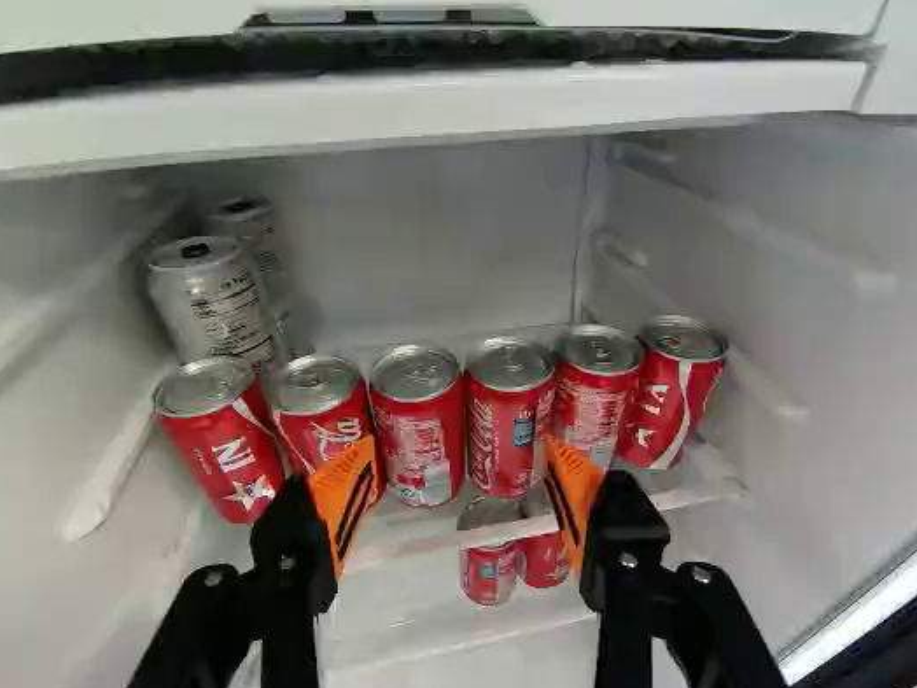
Can you estimate how long the red can is? Report lengths in centimetres. Number only.
10.9

Jaw opening for the red can? Report lengths in centimetres. Number only.
5.1

